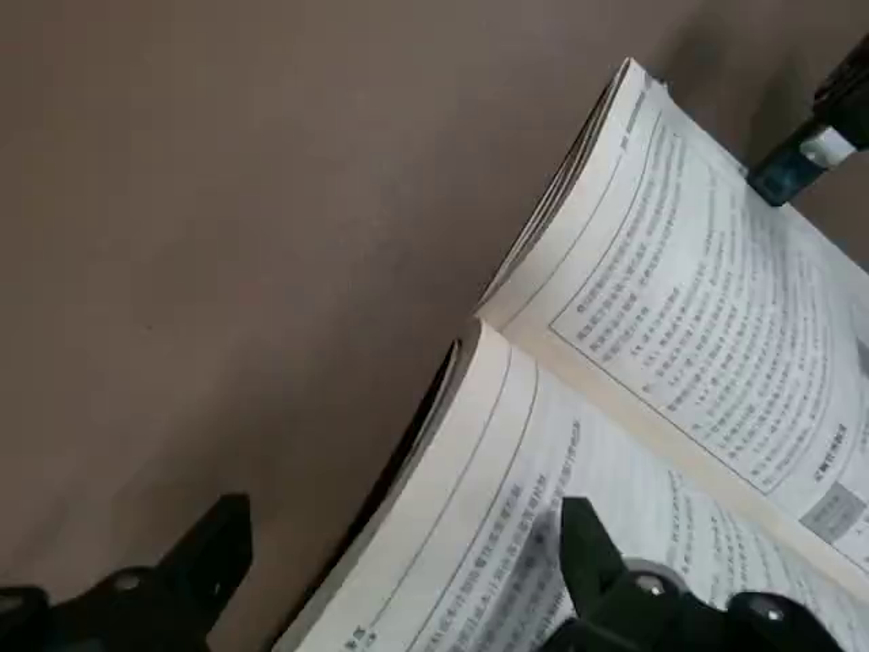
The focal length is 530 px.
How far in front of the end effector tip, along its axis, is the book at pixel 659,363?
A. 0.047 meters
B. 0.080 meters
A
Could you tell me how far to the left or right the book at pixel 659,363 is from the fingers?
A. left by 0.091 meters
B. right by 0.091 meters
B
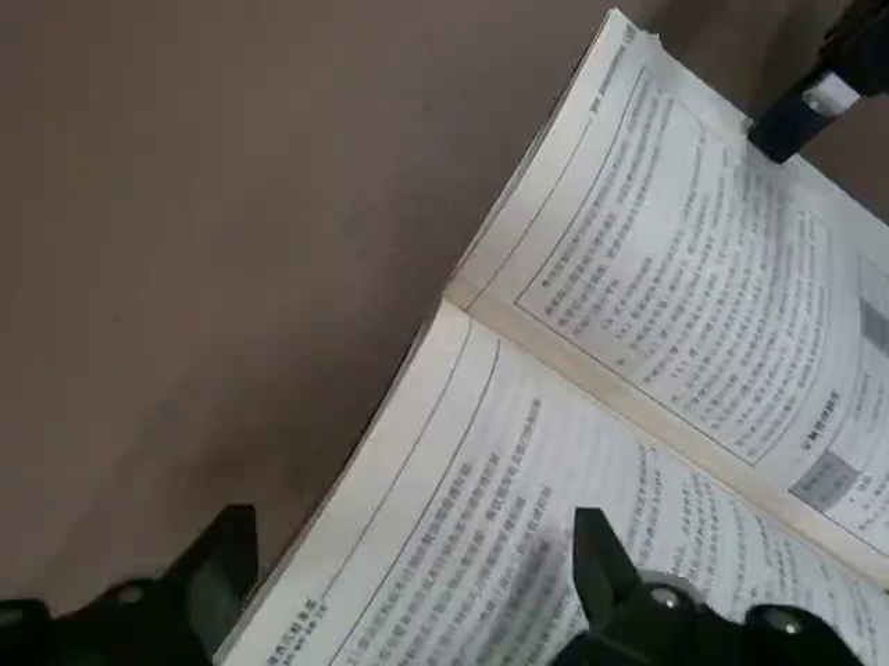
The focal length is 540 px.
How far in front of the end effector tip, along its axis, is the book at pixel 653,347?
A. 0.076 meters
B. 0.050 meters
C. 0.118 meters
B
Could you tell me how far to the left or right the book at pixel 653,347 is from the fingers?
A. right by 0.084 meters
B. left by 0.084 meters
A
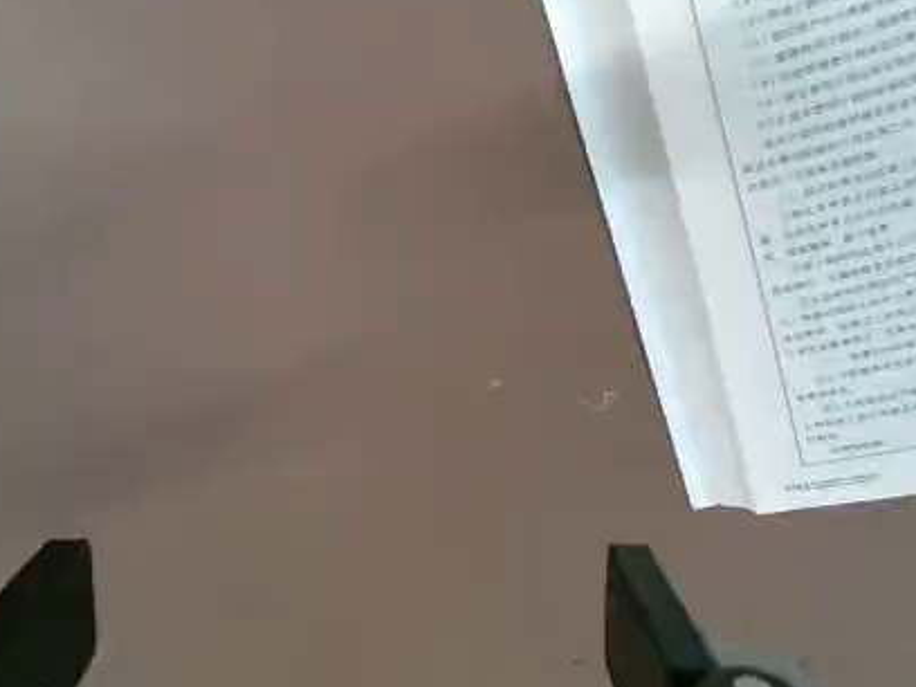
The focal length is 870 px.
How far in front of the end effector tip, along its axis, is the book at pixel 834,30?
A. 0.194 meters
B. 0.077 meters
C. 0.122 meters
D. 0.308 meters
C
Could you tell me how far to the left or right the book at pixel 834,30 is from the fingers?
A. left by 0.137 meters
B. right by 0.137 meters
B
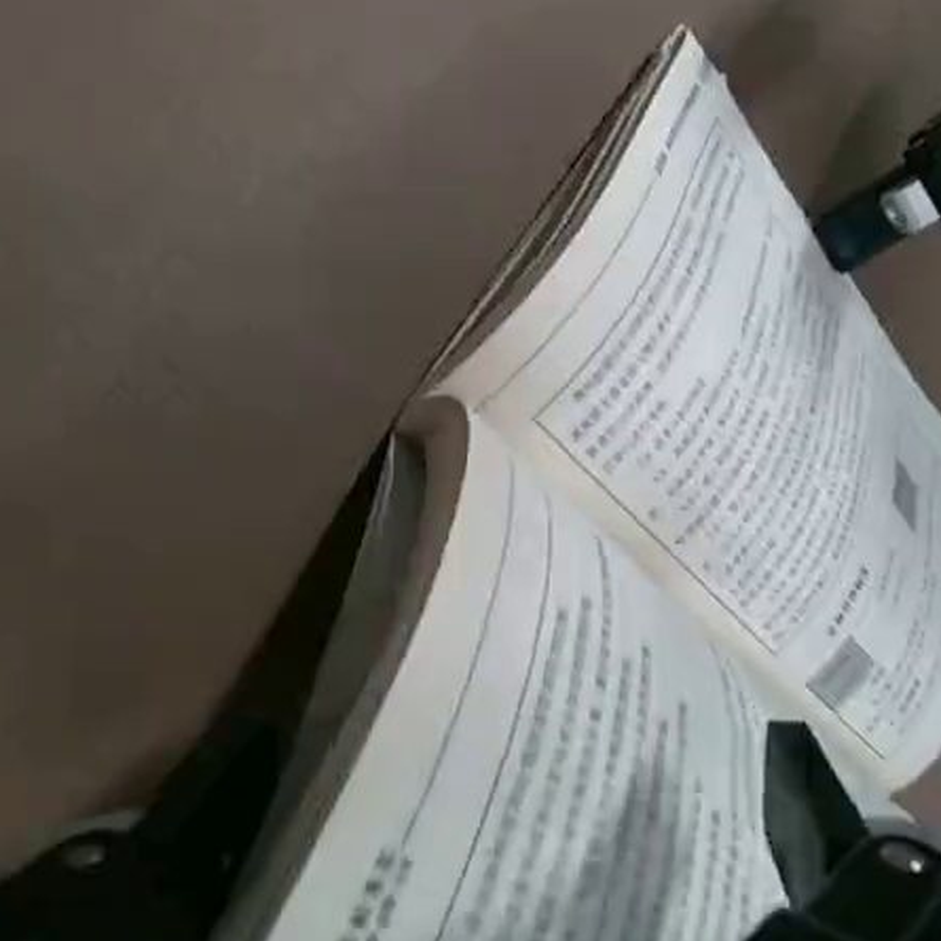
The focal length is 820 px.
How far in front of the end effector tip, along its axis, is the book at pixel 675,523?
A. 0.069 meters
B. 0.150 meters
A
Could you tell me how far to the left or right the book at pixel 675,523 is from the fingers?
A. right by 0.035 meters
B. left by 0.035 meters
A
